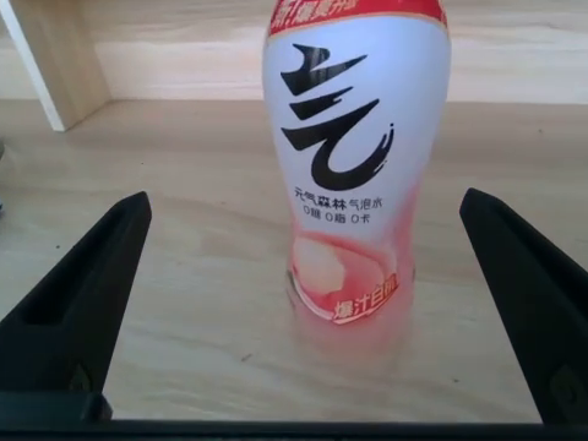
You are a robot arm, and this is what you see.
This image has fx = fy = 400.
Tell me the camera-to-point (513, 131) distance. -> Roughly 39.2 cm.
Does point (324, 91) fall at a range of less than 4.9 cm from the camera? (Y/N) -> N.
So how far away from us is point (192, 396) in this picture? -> Roughly 20.8 cm.
